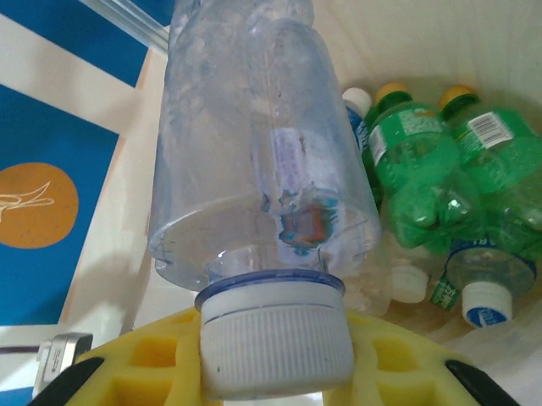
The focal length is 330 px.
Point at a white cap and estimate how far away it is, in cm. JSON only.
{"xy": [275, 337], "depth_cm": 6.4}
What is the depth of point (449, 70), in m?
0.281
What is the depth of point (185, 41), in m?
0.106
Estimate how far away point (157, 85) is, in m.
0.768
